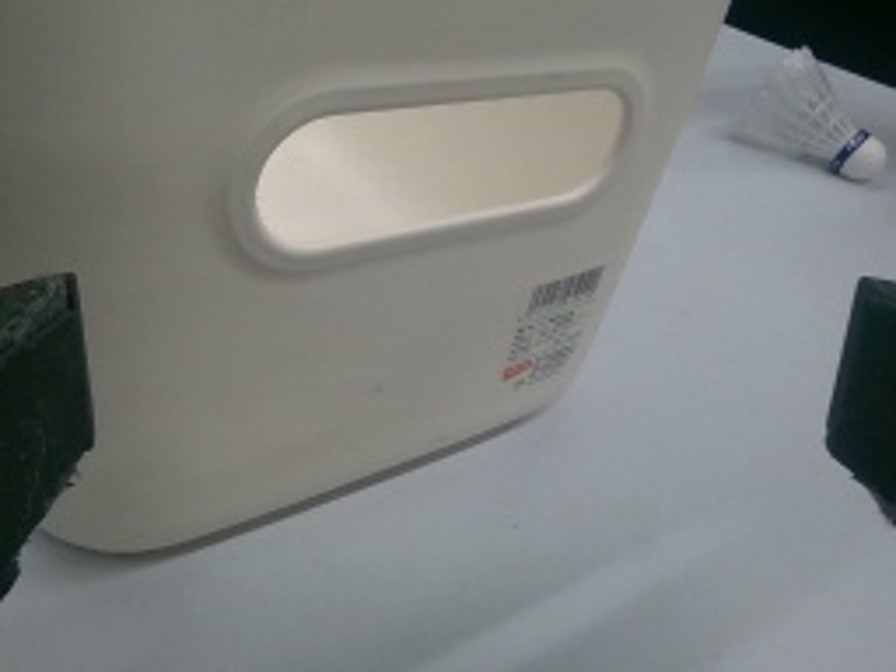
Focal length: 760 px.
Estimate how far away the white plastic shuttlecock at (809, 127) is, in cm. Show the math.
Real span ≈ 7.9 cm
Edge pixels: (767, 85), (864, 181)
Span in pixels = √((864 − 767)² + (181 − 85)²) = 136 px
Depth = focal length × real span ÷ span in pixels = 760 × 7.9 ÷ 136 = 44.1 cm
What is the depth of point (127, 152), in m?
0.12
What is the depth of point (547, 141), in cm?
24.0
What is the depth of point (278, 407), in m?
0.17
